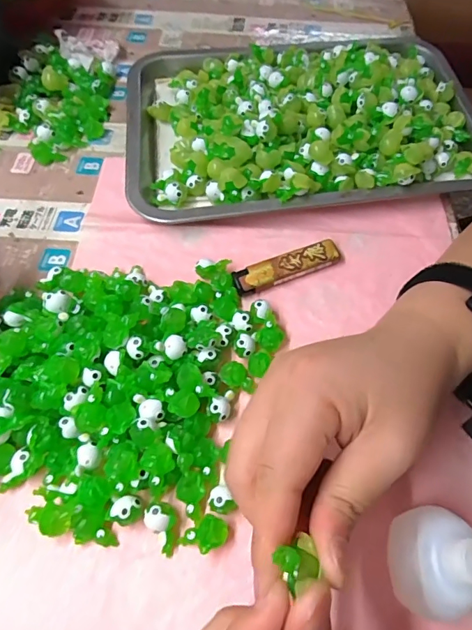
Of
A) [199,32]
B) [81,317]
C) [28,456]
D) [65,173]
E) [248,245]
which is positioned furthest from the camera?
[199,32]

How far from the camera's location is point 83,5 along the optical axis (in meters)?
0.48

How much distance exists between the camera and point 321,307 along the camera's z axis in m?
0.31

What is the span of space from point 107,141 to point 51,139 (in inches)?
1.77

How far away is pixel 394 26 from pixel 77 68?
0.33m

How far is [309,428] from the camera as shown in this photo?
0.18 meters

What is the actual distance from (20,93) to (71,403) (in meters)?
0.31

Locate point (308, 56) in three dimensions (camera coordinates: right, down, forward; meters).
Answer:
(0.067, -0.241, 0.387)

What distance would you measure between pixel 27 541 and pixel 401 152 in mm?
348

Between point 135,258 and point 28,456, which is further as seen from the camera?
point 135,258

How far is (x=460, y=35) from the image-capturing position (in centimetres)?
84.3

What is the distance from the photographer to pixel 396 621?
9.16 inches

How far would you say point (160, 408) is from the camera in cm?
26.9

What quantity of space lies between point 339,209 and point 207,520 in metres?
0.23

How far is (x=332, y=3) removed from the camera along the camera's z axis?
0.46m

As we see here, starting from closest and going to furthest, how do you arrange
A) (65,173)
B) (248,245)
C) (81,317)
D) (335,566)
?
1. (335,566)
2. (81,317)
3. (248,245)
4. (65,173)

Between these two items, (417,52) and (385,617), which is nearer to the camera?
(385,617)

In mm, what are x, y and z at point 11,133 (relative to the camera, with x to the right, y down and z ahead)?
(-196, -162, 404)

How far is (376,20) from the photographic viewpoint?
1.461 ft

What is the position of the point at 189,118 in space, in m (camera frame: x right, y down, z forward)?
(-0.040, -0.175, 0.385)

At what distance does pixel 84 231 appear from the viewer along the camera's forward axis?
350mm

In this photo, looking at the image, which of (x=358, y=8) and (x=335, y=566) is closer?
(x=335, y=566)

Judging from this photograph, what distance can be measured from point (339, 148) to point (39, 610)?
348mm
